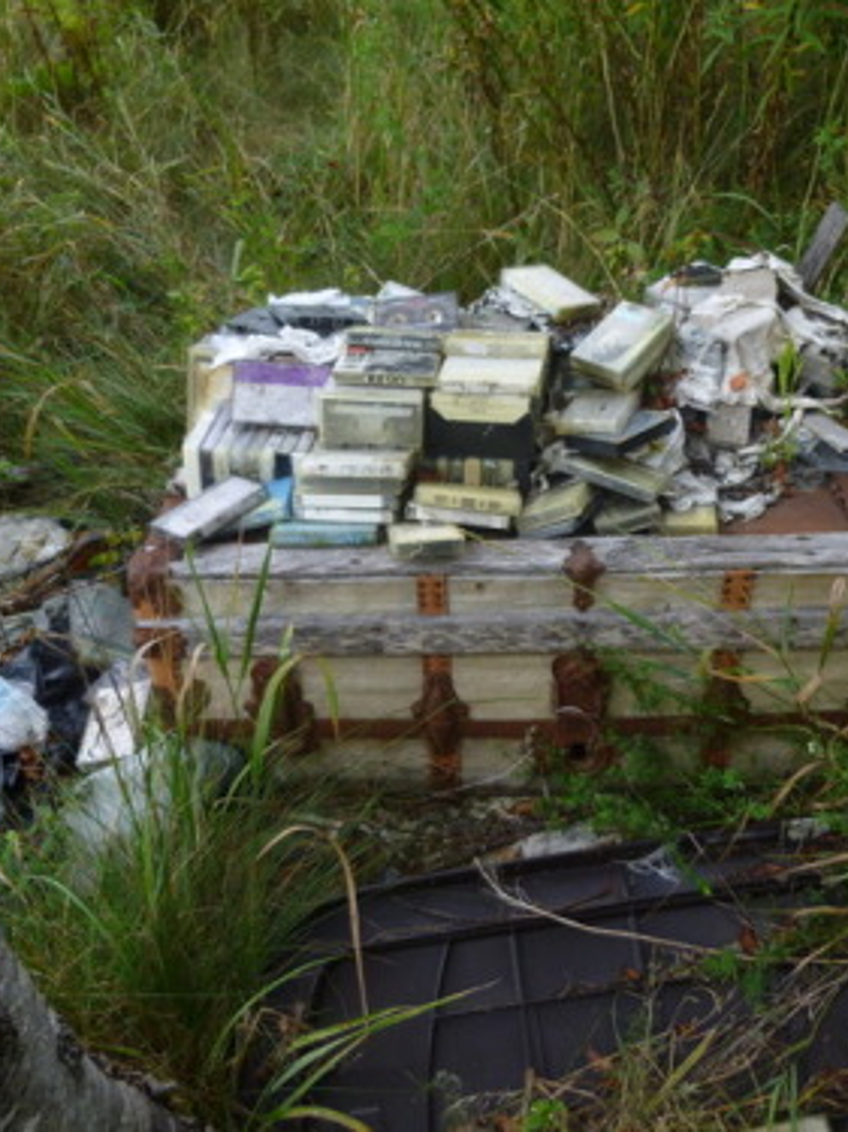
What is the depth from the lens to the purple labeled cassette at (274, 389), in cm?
280.7
